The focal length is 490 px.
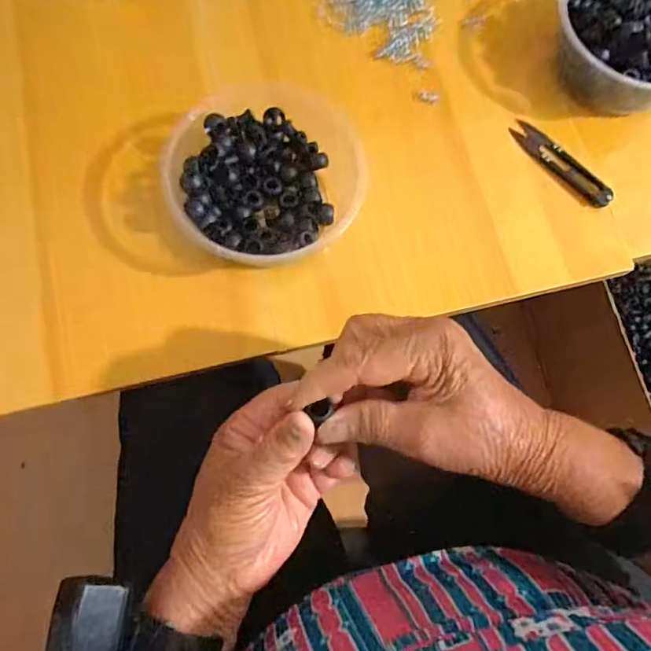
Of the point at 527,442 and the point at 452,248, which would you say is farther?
the point at 452,248

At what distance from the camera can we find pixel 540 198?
1.364 ft

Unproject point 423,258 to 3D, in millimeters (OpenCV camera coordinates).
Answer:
(79, -54, 398)

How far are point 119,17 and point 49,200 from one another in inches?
7.39

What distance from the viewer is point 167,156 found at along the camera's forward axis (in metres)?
0.352

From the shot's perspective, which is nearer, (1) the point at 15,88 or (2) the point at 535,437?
(2) the point at 535,437

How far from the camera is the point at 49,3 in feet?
1.456

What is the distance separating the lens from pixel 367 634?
0.264 m

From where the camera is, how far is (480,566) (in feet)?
0.987

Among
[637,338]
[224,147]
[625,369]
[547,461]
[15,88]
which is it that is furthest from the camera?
[637,338]

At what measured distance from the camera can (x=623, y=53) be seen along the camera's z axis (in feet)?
1.296

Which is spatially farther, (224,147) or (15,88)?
(15,88)

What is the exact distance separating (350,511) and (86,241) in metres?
0.314

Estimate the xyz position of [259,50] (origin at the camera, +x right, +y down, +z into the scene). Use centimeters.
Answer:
(-6.1, -25.1, 45.1)

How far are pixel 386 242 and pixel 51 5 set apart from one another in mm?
371

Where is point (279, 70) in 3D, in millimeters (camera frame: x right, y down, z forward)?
(-41, -229, 443)

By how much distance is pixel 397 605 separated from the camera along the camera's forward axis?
0.278 meters

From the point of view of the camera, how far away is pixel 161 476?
387mm

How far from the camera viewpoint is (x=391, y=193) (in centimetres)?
41.1

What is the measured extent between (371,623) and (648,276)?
29.68 inches

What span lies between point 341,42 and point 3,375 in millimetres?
395

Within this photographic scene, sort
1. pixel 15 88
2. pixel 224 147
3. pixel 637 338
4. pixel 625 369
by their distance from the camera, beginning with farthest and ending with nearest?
pixel 637 338
pixel 625 369
pixel 15 88
pixel 224 147

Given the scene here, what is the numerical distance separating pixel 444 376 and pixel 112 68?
39.7 cm
